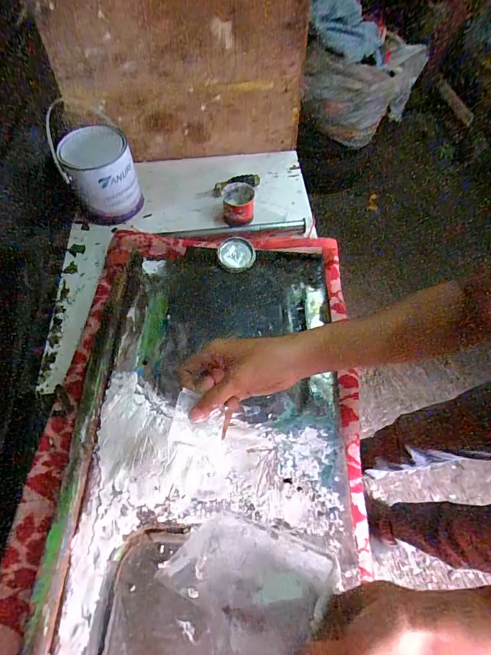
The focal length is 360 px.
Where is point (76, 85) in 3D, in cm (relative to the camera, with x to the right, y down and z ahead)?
(-35.7, -50.7, 74.6)

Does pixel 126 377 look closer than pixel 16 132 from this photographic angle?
Yes

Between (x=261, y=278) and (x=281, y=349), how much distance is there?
0.305m

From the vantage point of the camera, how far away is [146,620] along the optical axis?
0.422m

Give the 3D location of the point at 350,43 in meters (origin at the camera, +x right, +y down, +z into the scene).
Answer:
(0.415, -1.137, 1.504)

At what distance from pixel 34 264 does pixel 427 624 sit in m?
0.808

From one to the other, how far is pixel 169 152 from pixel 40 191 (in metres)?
0.355

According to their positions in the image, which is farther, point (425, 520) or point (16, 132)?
point (425, 520)

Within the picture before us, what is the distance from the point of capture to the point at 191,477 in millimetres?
486

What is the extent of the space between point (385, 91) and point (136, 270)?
1.550 metres

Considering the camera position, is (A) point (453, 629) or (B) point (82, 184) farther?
(B) point (82, 184)

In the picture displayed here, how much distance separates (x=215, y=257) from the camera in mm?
669

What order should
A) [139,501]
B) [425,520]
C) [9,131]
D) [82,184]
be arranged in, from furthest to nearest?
[425,520] → [82,184] → [9,131] → [139,501]

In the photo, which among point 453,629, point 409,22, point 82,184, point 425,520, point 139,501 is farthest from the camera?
point 409,22

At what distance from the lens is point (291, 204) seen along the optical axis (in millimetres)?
853

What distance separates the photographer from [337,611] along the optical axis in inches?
12.27

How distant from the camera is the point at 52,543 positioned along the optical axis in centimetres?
41.8

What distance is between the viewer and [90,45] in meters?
0.661

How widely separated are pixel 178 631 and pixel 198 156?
0.969 m

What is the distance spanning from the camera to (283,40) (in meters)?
0.805

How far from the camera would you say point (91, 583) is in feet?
1.369

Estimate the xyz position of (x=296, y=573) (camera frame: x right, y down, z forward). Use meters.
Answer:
(0.049, 0.243, 0.356)

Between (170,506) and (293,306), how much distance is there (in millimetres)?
373
